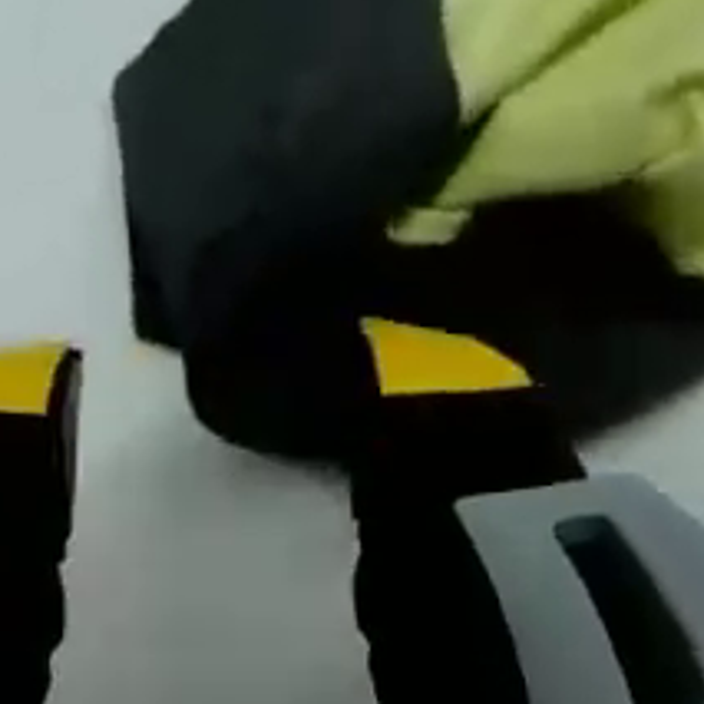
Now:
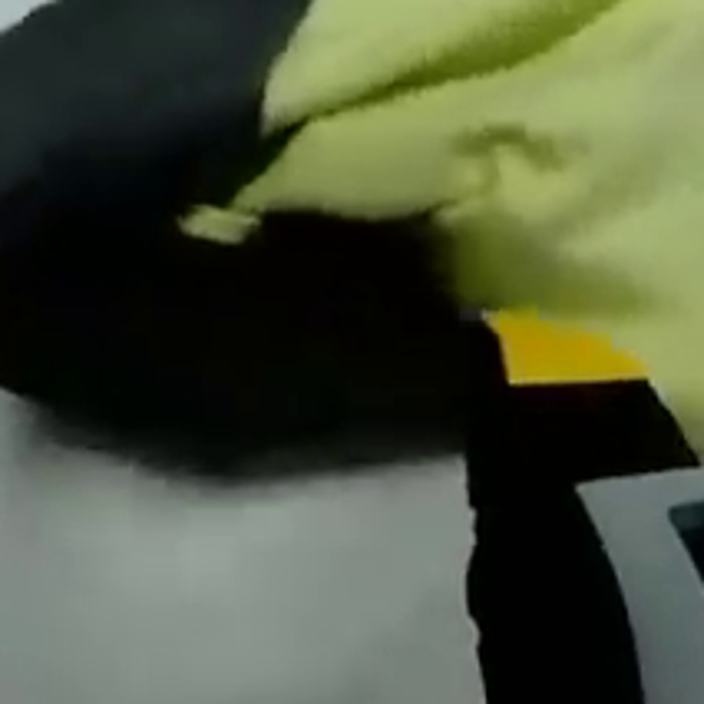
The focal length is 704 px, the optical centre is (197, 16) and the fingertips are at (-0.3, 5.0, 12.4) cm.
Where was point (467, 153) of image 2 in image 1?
[662, 105]
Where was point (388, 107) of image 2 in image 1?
[563, 67]
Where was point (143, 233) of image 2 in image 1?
[358, 251]
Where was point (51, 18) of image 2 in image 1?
[184, 35]
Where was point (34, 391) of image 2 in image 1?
[283, 448]
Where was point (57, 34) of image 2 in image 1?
[201, 52]
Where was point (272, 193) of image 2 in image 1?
[478, 182]
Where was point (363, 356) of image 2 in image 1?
[589, 326]
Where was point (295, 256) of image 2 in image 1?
[498, 242]
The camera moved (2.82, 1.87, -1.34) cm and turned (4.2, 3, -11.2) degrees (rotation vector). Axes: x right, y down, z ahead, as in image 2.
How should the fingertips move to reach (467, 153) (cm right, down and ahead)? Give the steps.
Same point in image 1: (662, 105)
Lens distortion: too large to triangulate
Depth by eye: about 14.5 cm
Right of the camera: about 6.0 cm
Down from the camera: about 3.0 cm
Offset = (right, down, depth) - fingertips = (6.0, 3.0, 14.5) - (-0.3, 5.0, 12.4) = (6.3, -2.0, 2.1) cm
Is that point where the fingertips would close? no
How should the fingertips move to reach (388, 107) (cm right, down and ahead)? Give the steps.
Same point in image 1: (563, 67)
Lens distortion: too large to triangulate
Depth by eye: about 16.4 cm
Right of the camera: about 4.6 cm
Down from the camera: about 2.2 cm
Offset = (right, down, depth) - fingertips = (4.6, 2.2, 16.4) - (-0.3, 5.0, 12.4) = (4.9, -2.8, 4.0) cm
Is that point where the fingertips would close? no
